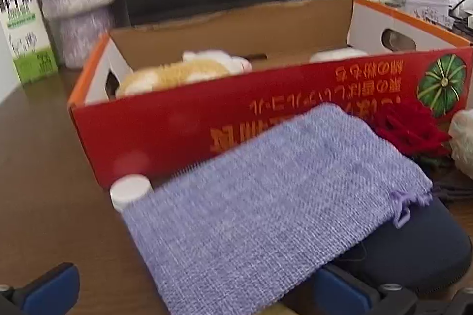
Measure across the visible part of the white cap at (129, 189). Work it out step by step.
Real size: about 3.0 cm
Edges: (111, 201), (147, 178)
Size in the image = sqrt((147 - 111)^2 + (201 - 178)^2) = 43 px
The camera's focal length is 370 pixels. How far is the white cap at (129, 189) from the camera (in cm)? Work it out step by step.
Depth = focal length * real size / size in the image = 370 * 3.0 / 43 = 25.8 cm
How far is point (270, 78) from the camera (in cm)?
23.0
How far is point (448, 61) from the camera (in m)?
0.23
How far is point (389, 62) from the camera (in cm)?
23.0
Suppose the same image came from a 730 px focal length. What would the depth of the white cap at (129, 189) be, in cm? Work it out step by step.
Depth = focal length * real size / size in the image = 730 * 3.0 / 43 = 50.9 cm
